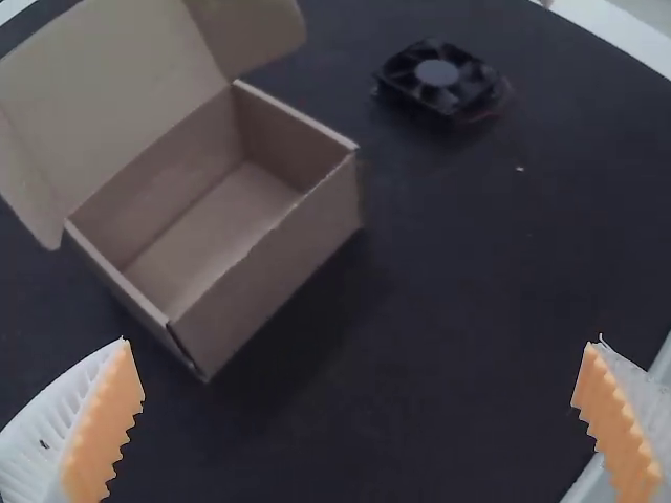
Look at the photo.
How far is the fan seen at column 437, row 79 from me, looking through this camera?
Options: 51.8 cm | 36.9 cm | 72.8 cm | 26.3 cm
51.8 cm
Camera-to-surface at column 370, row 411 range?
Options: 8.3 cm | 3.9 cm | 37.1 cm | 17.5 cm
37.1 cm
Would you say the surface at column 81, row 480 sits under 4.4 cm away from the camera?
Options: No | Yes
No
